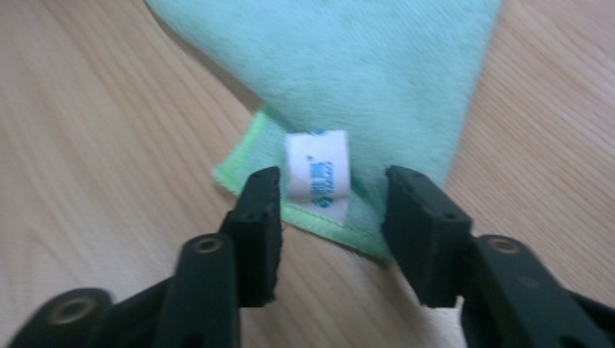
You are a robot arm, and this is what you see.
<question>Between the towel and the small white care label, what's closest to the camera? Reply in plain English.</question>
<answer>It looks like the small white care label is nearer.</answer>
